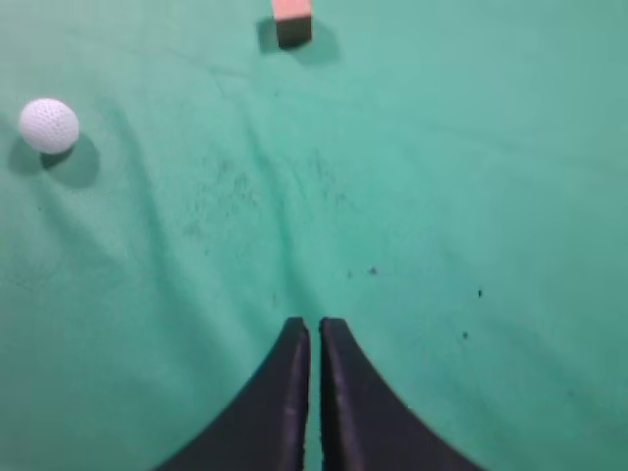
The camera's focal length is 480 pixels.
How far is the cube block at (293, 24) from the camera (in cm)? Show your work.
Real size ≈ 3.0 cm
Opposite edges: (275, 24), (311, 24)
Apparent size = 311 − 275 = 36 px
Depth = focal length × real size ÷ apparent size = 480 × 3.0 ÷ 36 = 40.0 cm
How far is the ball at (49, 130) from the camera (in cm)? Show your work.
Real size ≈ 4.2 cm
Opposite edges: (49, 98), (49, 154)
Apparent size = 154 − 98 = 56 px
Depth = focal length × real size ÷ apparent size = 480 × 4.2 ÷ 56 = 36.0 cm
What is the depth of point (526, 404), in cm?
32.1
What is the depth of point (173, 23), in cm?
43.4
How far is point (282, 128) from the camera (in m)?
0.396
